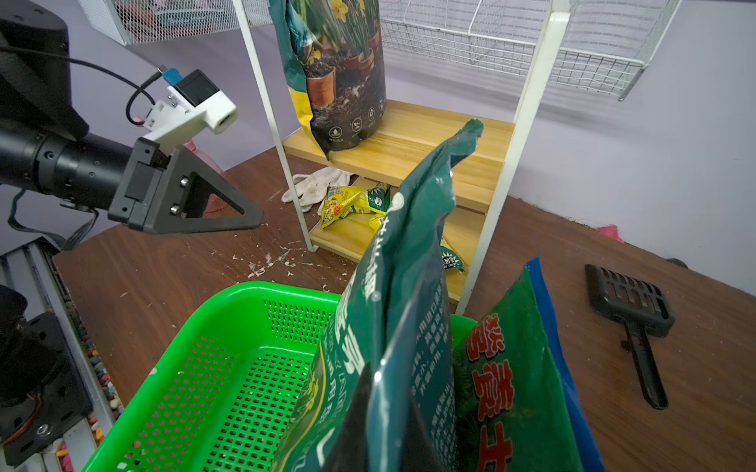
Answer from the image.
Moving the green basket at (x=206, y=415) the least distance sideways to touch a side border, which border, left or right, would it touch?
left

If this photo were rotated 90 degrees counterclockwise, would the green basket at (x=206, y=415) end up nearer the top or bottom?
bottom

